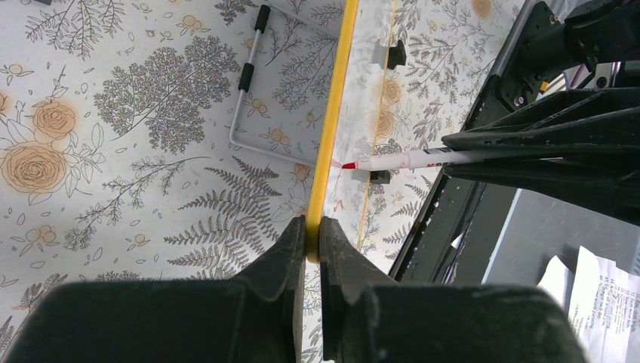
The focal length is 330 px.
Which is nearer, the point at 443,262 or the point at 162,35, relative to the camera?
the point at 162,35

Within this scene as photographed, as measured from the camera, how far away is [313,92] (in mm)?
349

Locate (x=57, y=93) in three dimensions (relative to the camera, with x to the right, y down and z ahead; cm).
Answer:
(-21.2, -7.3, 25.7)

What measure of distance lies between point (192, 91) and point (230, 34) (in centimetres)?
7.0

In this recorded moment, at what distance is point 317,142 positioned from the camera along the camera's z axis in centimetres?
34.8

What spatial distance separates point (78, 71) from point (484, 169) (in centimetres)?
31.2

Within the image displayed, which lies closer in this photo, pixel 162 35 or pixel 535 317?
pixel 535 317

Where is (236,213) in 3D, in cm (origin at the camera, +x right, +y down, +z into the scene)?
(-8.1, 2.7, 31.0)

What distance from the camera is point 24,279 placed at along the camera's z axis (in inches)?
9.58

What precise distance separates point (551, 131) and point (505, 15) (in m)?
0.451

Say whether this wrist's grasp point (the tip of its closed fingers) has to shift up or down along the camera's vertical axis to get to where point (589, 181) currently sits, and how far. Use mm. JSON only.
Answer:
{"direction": "up", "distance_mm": 20}

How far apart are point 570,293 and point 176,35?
646 millimetres

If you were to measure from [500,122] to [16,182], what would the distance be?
340 millimetres

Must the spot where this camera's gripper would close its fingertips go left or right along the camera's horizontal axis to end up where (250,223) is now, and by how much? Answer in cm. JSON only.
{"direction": "left", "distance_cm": 6.7}

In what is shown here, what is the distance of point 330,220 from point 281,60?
0.252 m

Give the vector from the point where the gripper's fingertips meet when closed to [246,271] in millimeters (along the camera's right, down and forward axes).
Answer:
(-18, 4, -63)

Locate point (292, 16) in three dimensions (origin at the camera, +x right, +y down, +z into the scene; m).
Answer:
(-0.031, -0.178, 0.341)

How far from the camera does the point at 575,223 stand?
533 millimetres

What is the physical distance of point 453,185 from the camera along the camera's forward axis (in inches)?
16.73

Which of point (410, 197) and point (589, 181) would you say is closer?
point (589, 181)

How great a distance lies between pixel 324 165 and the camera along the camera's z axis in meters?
0.140

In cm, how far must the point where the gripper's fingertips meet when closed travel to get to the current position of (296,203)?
18.8

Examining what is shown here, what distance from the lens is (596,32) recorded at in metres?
0.382

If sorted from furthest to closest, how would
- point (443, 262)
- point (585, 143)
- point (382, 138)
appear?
point (443, 262), point (382, 138), point (585, 143)

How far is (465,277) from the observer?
42.3 cm

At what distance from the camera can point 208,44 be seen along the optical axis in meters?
0.306

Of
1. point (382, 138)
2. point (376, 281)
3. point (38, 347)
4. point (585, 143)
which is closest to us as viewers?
point (38, 347)
